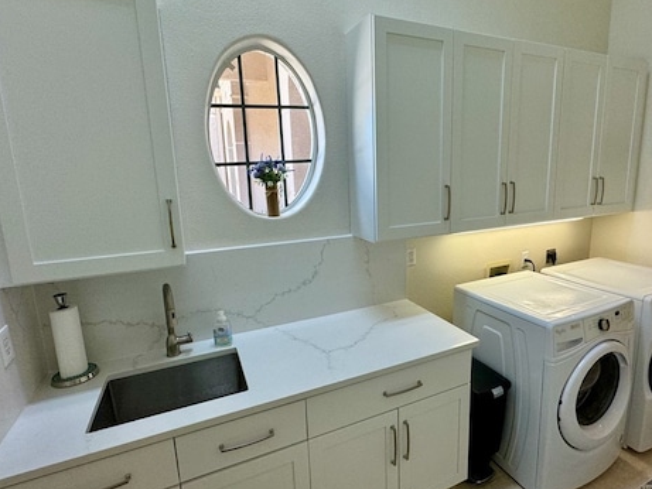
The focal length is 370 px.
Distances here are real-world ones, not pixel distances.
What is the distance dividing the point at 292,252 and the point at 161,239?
1.98 ft

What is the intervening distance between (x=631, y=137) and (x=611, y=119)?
0.84 ft

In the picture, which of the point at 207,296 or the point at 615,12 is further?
the point at 615,12

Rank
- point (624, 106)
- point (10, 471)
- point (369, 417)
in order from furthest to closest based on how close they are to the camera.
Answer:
point (624, 106) > point (369, 417) > point (10, 471)

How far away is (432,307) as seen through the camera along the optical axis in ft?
7.41

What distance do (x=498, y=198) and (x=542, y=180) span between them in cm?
34

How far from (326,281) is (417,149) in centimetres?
79

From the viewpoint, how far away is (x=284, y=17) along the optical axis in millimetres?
1663

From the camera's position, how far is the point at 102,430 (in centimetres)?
122

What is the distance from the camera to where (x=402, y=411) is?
1.52 meters

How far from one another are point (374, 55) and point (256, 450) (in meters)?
1.56

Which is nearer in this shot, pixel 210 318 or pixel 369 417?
pixel 369 417

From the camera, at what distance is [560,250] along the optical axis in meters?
2.60

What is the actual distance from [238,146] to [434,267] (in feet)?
4.27

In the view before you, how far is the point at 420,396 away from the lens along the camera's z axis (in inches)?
61.0

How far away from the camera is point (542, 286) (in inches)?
79.2

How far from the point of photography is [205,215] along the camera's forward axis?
170cm

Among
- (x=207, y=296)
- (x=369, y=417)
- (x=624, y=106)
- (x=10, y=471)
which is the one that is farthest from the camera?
(x=624, y=106)

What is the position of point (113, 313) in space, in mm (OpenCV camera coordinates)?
(-864, 280, 1635)

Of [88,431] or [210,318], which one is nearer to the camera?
[88,431]

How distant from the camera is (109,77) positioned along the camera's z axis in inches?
49.2

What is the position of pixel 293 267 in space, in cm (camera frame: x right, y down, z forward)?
(-15, 11, 184)

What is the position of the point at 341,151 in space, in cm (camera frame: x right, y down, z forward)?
(9, -46, 185)
